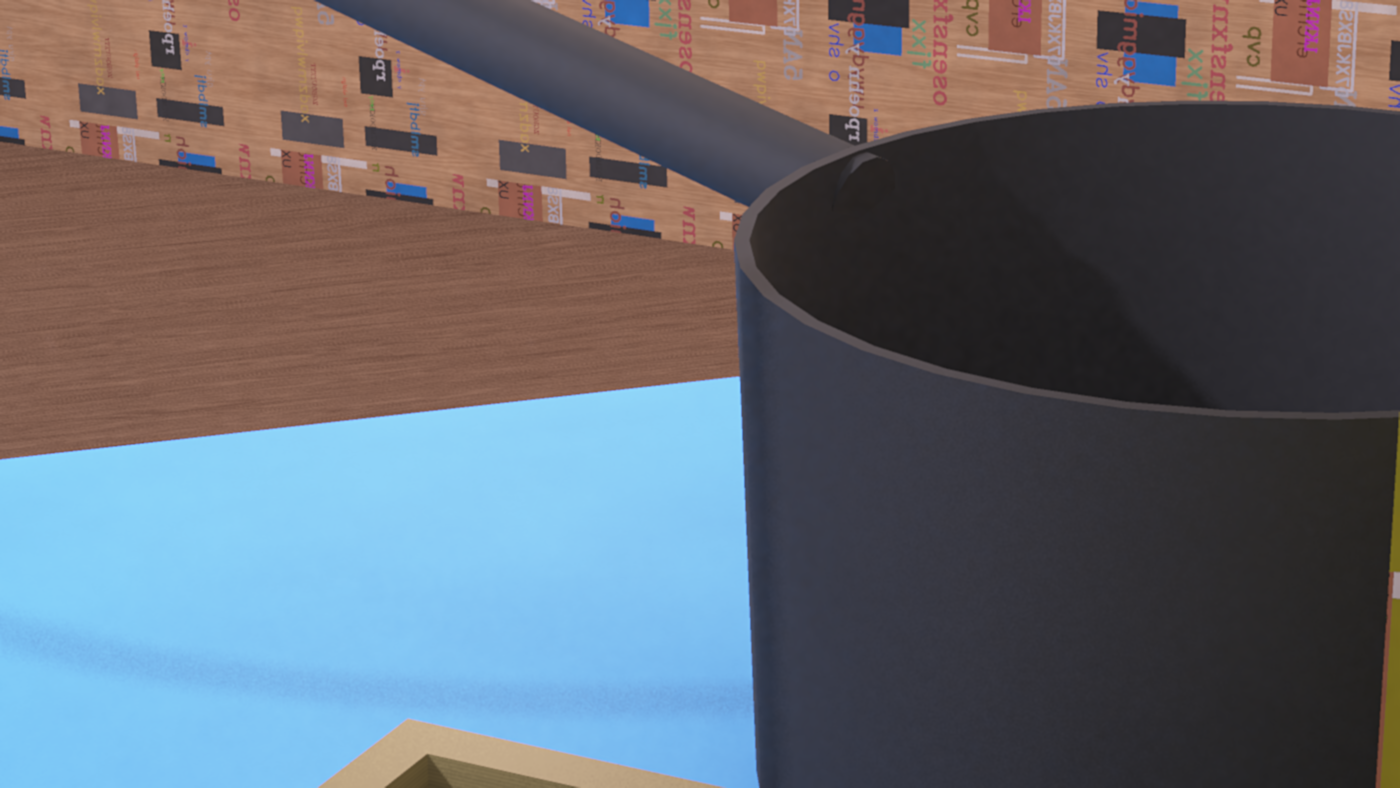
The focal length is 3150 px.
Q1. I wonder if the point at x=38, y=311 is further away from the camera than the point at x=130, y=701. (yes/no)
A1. Yes

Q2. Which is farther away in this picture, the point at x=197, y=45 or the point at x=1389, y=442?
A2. The point at x=197, y=45

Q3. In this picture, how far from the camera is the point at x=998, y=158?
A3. 693 millimetres

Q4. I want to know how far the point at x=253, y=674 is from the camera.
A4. 698 millimetres

